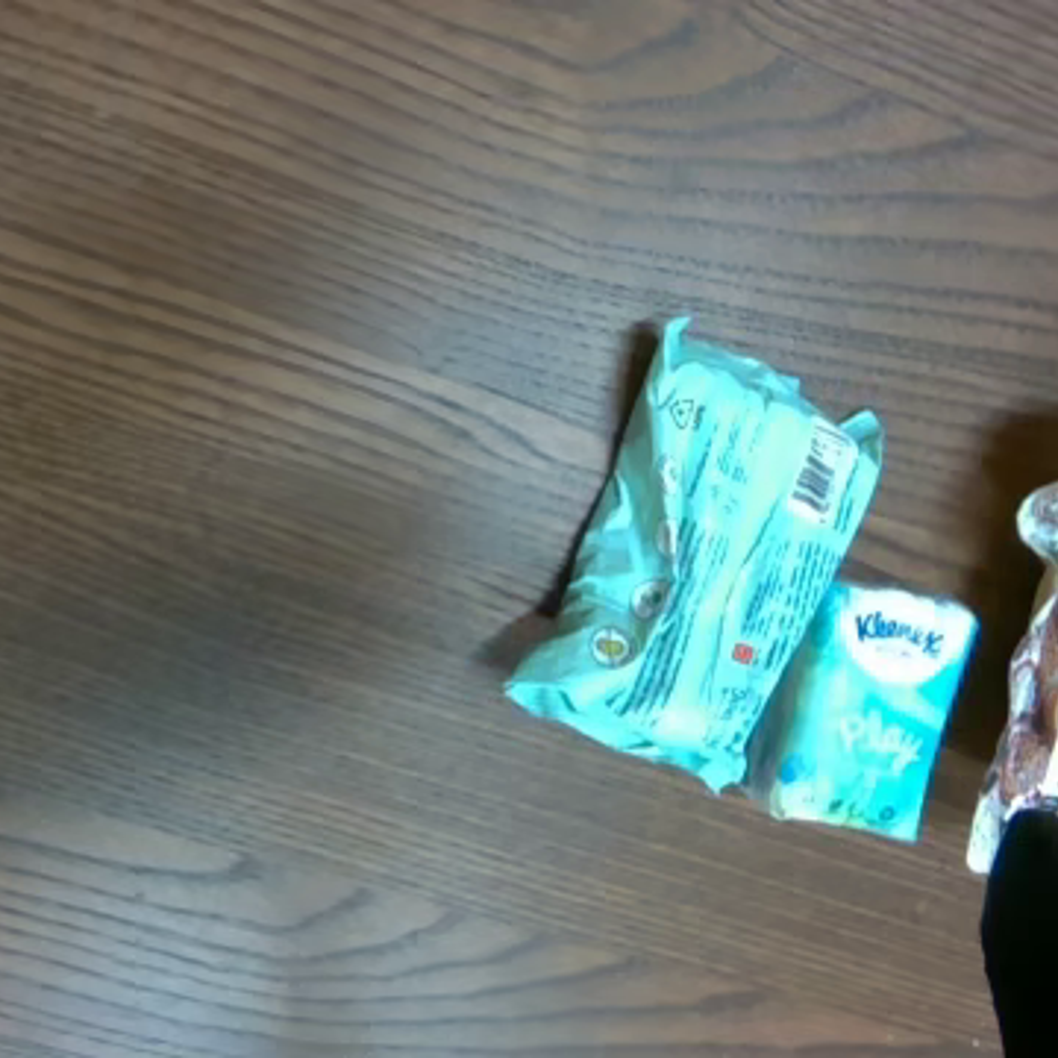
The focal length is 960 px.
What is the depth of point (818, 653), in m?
0.270
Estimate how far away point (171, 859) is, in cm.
30.2
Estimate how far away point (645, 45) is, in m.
0.277
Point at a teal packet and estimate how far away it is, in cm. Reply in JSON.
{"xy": [742, 486], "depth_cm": 27.2}
